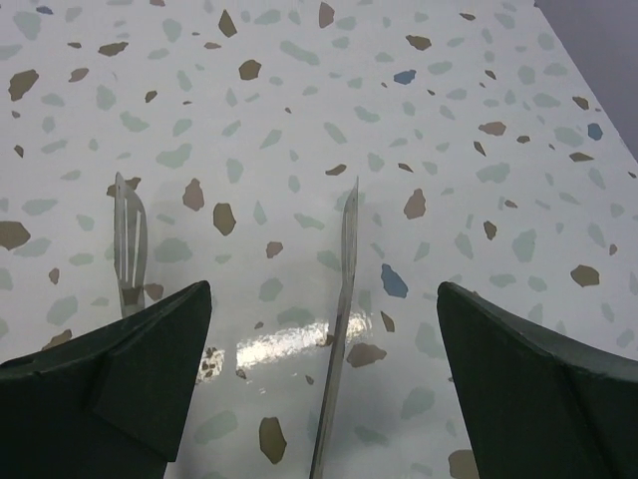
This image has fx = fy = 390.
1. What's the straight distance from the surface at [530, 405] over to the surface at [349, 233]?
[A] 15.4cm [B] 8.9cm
A
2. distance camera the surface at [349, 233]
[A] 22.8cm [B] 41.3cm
A
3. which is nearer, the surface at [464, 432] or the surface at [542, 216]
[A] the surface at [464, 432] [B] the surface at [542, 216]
A
